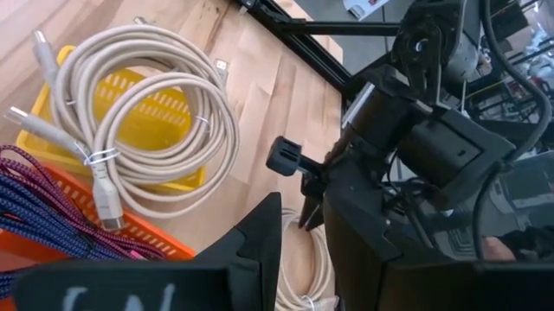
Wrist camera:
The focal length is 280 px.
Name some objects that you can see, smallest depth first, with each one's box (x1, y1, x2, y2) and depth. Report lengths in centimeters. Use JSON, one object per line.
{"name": "blue braided cable", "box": [0, 175, 119, 258], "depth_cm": 18.9}
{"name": "blue braided cable", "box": [0, 218, 113, 259], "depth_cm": 18.9}
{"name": "blue braided cable", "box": [0, 185, 90, 257], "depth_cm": 18.9}
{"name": "purple braided cable", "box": [0, 145, 164, 258], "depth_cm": 19.8}
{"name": "orange plastic basket", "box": [0, 164, 195, 311], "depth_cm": 22.7}
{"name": "beige coiled cable", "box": [51, 25, 239, 219], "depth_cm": 27.2}
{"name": "yellow plastic basket", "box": [16, 46, 205, 192], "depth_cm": 33.8}

